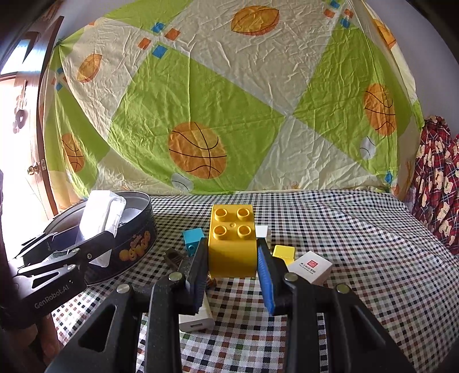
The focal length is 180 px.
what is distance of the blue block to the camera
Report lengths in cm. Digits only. 25.3
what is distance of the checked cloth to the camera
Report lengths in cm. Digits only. 28.7
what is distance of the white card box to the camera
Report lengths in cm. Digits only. 18.7
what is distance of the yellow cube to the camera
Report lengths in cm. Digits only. 21.5
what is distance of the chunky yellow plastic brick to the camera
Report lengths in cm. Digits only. 10.9
